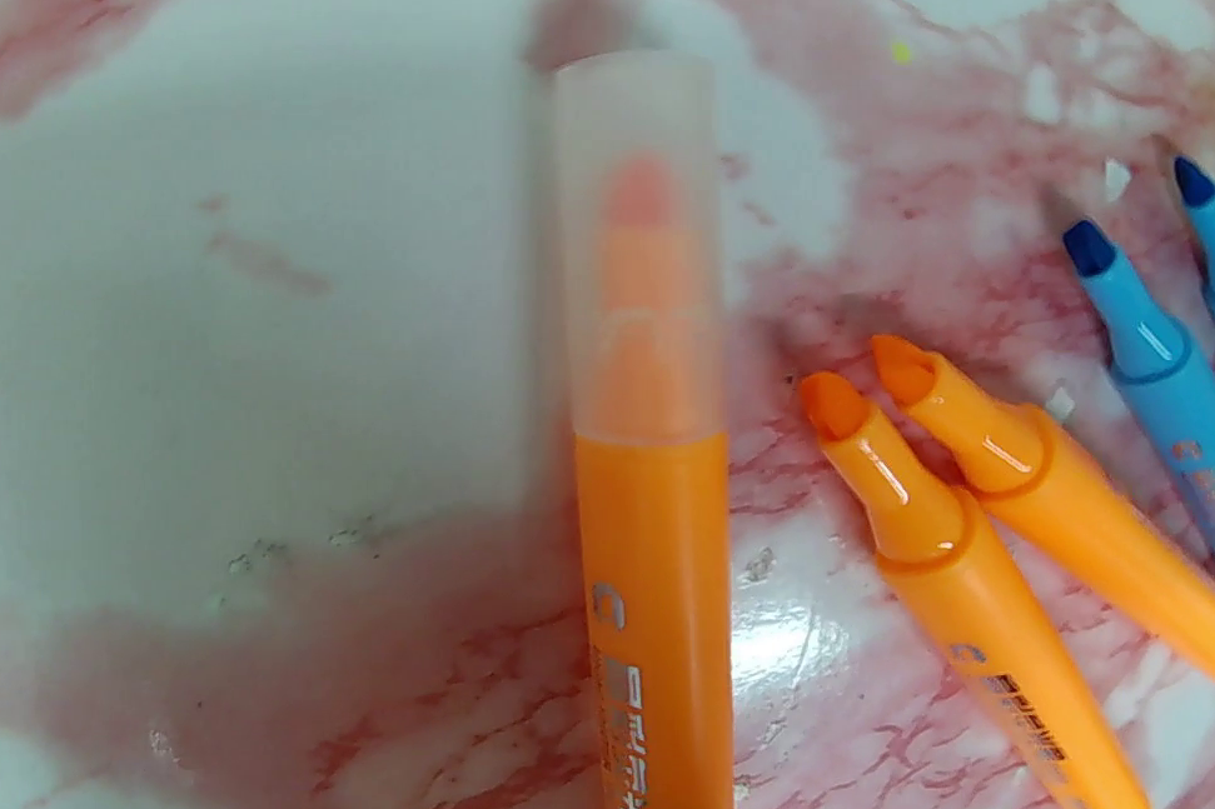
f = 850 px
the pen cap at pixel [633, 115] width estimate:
1.5 centimeters
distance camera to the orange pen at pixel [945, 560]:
9.5 centimeters
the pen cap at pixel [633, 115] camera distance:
7.4 centimeters
